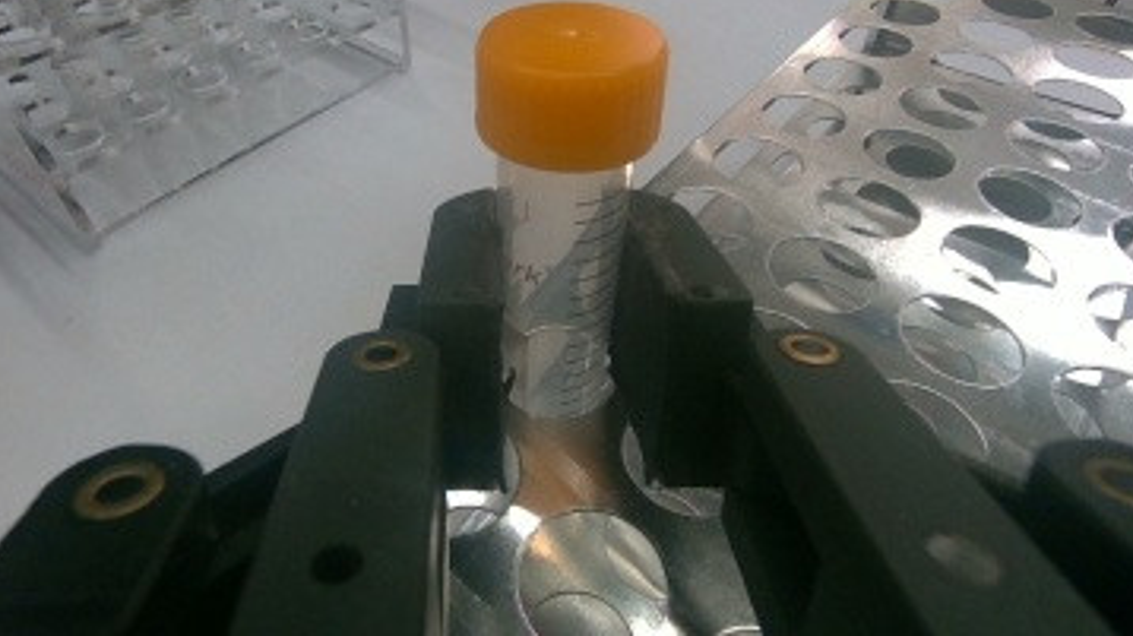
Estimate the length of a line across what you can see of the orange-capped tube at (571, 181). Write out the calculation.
Real span ≈ 5.1 cm
Endpoints: (571, 4), (571, 416)
Span in pixels = 416 − 4 = 412 px
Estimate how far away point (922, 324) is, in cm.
11.4
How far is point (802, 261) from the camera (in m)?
0.12
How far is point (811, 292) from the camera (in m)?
0.12
